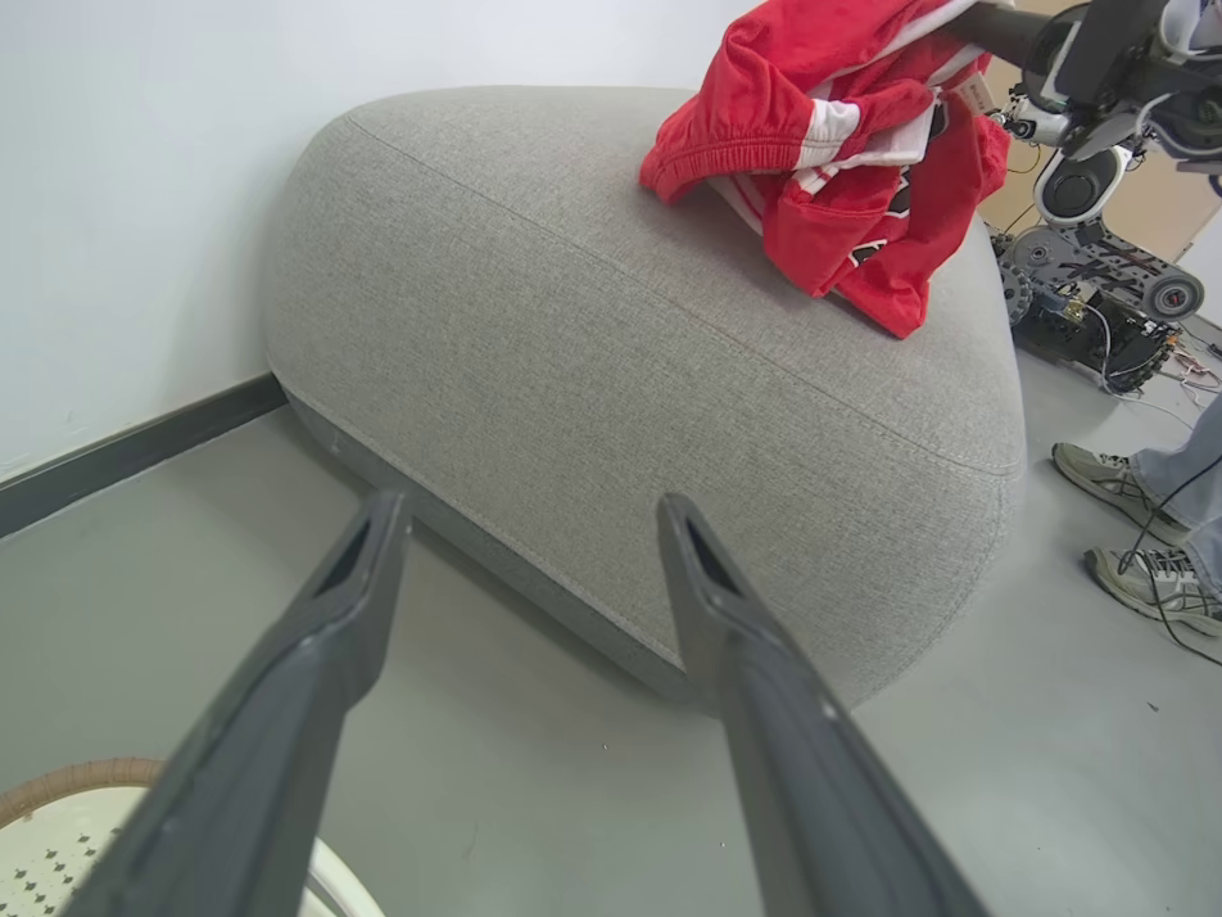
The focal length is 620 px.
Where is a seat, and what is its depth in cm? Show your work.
Pixel: (601, 323)
Opposite edges: (276, 207), (1002, 543)
Size in pixels = √((1002 − 276)² + (543 − 207)²) = 800 px
Actual size ≈ 51.8 cm
Distance from the camera = focal length × actual size / size in pixels = 620 × 51.8 / 800 = 40.1 cm
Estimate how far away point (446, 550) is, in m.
0.582
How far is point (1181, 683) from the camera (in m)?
0.792
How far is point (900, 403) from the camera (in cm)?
34.3
